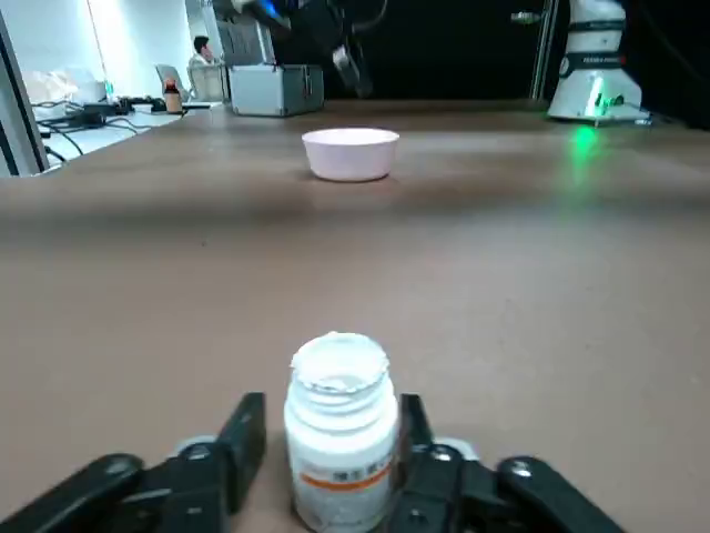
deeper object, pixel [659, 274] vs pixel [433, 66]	Pixel [433, 66]
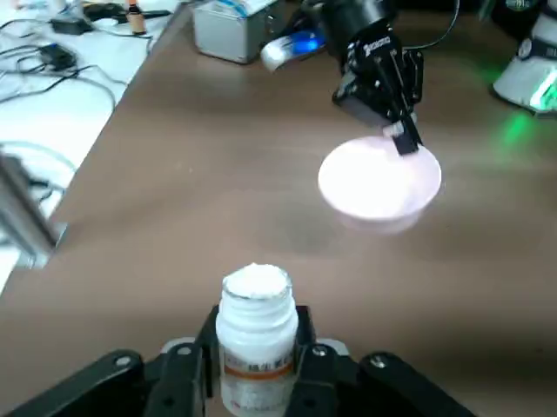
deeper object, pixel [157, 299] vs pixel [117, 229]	Pixel [117, 229]
